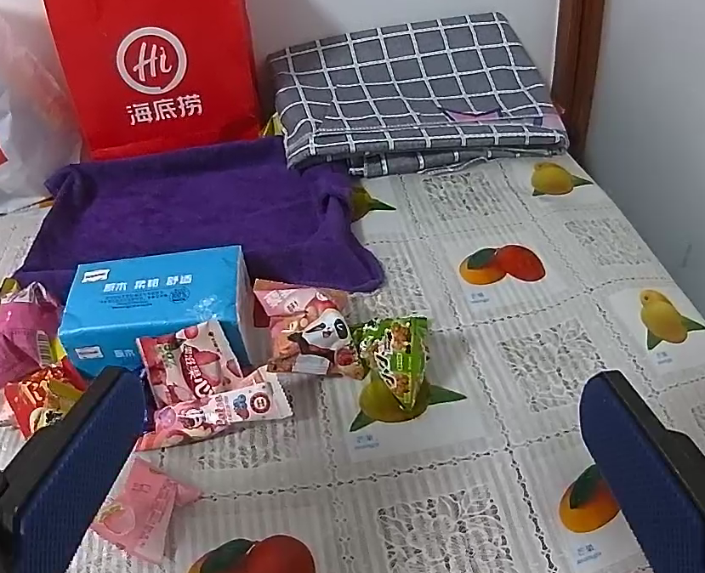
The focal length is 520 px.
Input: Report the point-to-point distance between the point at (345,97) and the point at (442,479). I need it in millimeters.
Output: I'd say 456 mm.
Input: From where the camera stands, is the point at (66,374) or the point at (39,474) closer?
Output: I'd say the point at (39,474).
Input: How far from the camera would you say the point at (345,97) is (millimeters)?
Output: I'd estimate 607 mm.
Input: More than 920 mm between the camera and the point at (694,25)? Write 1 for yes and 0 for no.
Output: 0
